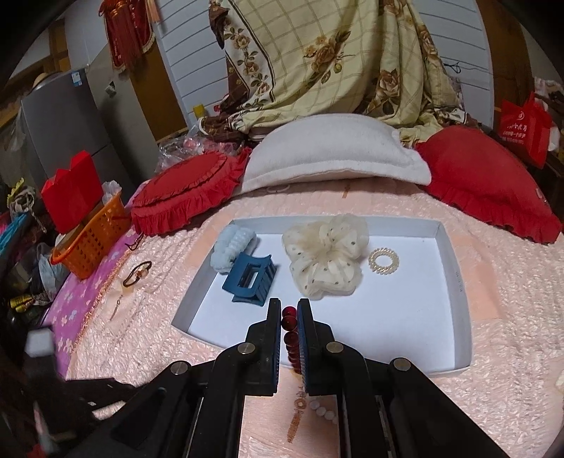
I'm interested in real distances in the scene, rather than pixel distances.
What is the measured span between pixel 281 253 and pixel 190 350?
0.615 ft

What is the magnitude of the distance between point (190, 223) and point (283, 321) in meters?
0.40

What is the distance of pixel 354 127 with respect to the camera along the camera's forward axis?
37.3 cm

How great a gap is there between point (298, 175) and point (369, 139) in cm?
15.6

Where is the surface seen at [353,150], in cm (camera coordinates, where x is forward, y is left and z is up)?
(34.7, -12.4, 17.9)

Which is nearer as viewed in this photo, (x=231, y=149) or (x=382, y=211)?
(x=382, y=211)

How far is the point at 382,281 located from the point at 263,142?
40.5 centimetres

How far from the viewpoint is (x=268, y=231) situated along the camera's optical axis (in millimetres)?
355

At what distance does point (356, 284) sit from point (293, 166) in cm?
26.1

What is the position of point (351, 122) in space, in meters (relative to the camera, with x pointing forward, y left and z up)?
(0.390, -0.145, 0.273)

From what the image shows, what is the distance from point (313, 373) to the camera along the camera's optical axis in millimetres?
68

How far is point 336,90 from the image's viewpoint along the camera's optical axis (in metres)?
0.61

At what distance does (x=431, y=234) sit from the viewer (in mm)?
265

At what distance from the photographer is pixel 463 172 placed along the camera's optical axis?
28.8 centimetres

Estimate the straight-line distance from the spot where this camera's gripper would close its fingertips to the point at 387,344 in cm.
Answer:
13.7

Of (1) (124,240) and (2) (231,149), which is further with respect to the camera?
(2) (231,149)

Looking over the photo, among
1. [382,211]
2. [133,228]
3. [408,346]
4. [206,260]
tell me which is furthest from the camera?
[133,228]

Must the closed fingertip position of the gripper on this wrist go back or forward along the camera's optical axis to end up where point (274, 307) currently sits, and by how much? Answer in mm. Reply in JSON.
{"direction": "back", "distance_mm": 21}

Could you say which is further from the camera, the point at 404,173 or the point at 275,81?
the point at 275,81

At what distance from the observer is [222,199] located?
419 mm

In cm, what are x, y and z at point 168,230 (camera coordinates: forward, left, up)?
(42.1, 24.8, 4.2)

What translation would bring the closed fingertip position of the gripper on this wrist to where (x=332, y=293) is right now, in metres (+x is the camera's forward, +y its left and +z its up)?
(0.121, -0.056, -0.015)

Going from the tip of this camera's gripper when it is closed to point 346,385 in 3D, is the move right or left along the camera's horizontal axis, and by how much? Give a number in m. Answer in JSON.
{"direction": "right", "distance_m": 0.019}

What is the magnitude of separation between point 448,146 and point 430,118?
1.720 feet

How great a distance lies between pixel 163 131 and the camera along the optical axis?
1135 mm

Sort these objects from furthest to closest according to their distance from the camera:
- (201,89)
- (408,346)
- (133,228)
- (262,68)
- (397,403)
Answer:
(201,89)
(262,68)
(133,228)
(408,346)
(397,403)

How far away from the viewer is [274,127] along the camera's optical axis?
2.408 ft
